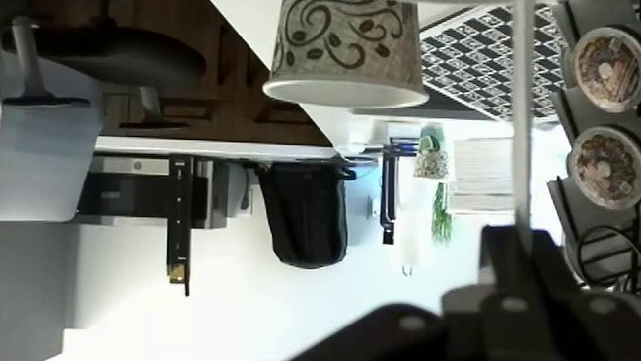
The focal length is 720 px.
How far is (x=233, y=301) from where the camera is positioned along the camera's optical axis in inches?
135.52

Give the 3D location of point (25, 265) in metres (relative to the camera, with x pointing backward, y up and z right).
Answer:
(-3.080, -0.351, -1.202)

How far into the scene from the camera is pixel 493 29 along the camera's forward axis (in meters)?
0.624

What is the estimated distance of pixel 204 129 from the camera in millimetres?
2936

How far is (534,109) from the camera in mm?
782

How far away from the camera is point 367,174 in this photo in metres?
3.368

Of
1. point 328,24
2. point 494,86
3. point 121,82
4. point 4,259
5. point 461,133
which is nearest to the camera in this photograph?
point 328,24

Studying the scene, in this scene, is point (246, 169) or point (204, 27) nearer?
point (204, 27)

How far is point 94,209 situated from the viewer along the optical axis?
3.341 meters

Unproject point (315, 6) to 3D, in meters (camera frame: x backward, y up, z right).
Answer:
(-0.364, 0.087, -0.002)

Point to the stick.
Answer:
(524, 76)

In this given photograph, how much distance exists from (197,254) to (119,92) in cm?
90.4

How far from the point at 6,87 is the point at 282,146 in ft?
3.574

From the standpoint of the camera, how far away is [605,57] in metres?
0.405

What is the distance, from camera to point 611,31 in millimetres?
398

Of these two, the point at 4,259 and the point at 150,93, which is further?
the point at 4,259

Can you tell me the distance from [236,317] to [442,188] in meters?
1.762

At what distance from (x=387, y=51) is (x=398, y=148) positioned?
1588 millimetres
